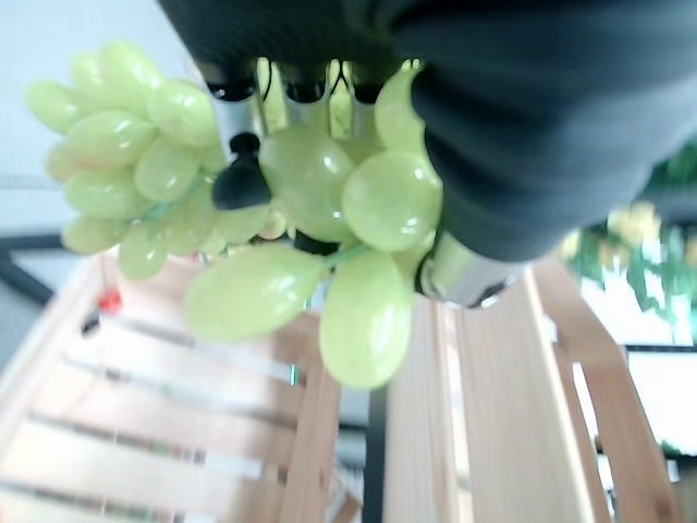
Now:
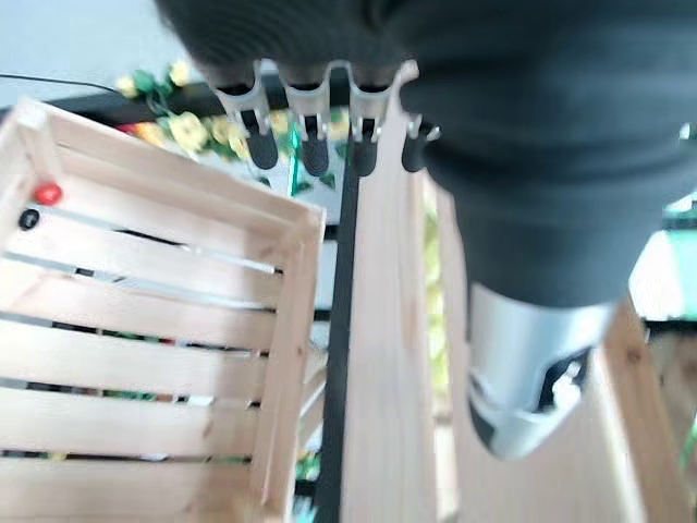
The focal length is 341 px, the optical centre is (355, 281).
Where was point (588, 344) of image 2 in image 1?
on the gripper
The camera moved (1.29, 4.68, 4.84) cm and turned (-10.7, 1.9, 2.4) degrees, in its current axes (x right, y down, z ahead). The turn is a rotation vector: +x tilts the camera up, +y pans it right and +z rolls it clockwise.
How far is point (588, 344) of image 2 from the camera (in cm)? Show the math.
Same point in image 1: it moves with the camera, so can't triangulate
Depth by eye ≈ 7.4 cm
